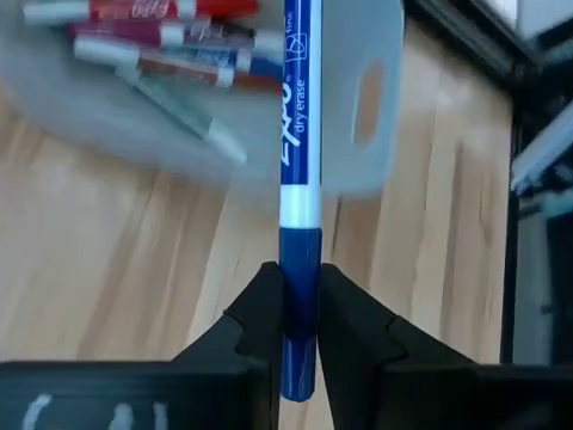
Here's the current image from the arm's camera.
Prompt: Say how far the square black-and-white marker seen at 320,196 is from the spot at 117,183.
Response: Not in view.

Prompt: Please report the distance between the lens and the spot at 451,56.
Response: 40.0 cm.

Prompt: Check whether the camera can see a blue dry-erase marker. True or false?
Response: True.

